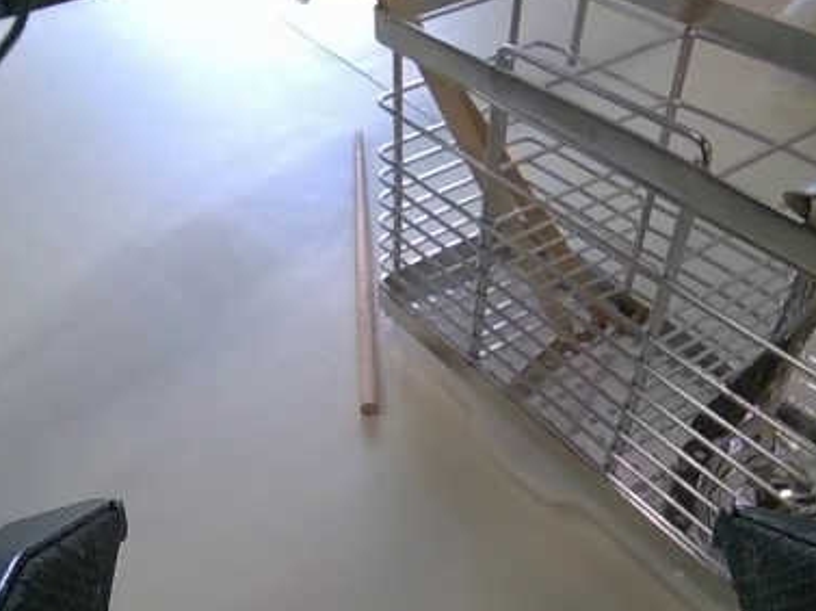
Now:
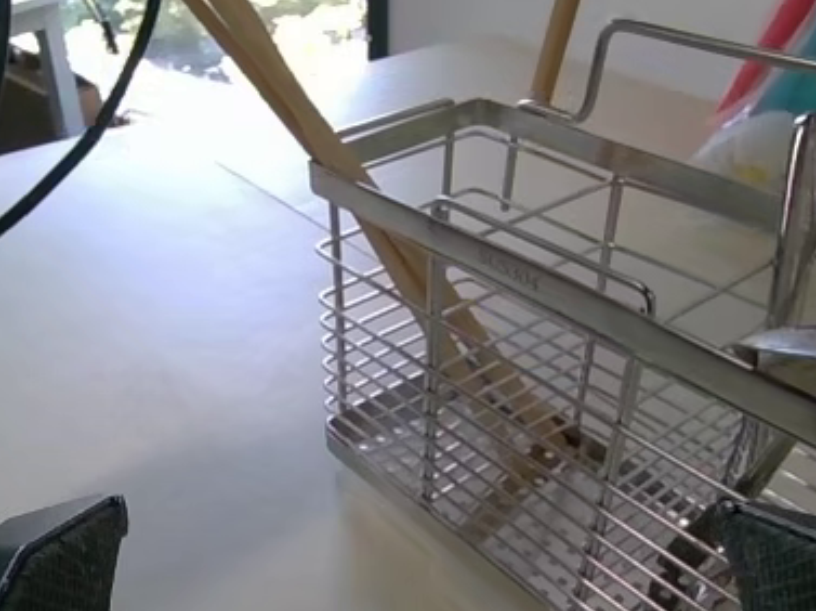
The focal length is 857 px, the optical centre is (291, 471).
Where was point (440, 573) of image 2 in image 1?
[483, 428]
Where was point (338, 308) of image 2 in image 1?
[398, 163]
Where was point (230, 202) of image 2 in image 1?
[289, 57]
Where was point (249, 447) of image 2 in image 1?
[303, 304]
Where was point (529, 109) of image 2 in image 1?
out of view
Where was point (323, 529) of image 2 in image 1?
[372, 384]
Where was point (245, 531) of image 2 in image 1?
[297, 383]
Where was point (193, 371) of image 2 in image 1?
[249, 229]
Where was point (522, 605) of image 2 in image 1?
[561, 461]
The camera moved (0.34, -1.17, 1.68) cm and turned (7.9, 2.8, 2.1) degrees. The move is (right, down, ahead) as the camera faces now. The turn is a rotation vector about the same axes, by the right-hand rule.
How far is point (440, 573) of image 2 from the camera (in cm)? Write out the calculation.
In image 1: (483, 428)
Lens distortion: small
Corrected for the turn = (483, 428) rotated by (-7.9, -2.8, -2.1) degrees = (440, 540)
Shift in y = 540 - 573 = -33 px
Pixels from centre = 540 - 471 = 69 px
Depth = (focal length * move down - pixels from centre * move ahead) / shift = (857 * (-1.17) - 69 * 1.68) / (-33) = (-1002.69 - 115.92) / (-33) = -1118.61 / (-33) = 33.9 cm
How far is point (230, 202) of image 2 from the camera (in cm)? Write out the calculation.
In image 1: (289, 57)
Lens distortion: small
Corrected for the turn = (289, 57) rotated by (-7.9, -2.8, -2.1) degrees = (236, 195)
Shift in y = 195 - 202 = -7 px, too small to triangulate
Depth ~ 61.0 cm
